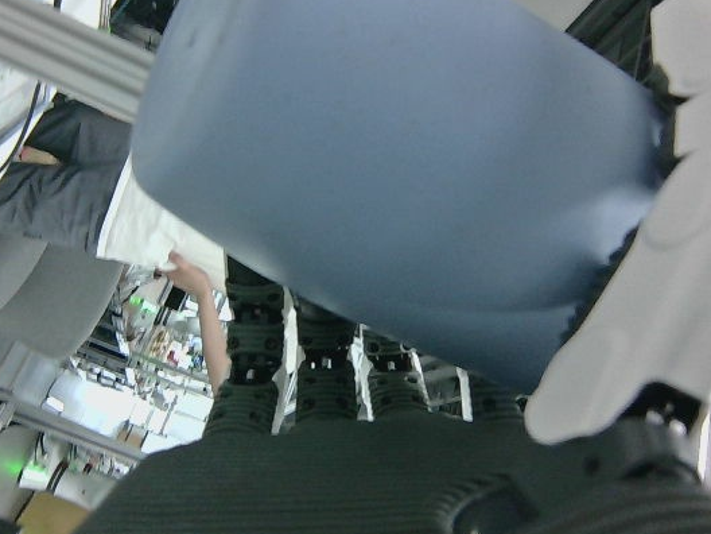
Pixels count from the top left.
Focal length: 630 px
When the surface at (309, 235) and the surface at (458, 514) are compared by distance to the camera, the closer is the surface at (458, 514).
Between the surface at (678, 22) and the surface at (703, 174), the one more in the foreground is the surface at (703, 174).
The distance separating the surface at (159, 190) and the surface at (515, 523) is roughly 0.10 m.
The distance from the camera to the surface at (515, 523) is 0.09 m.
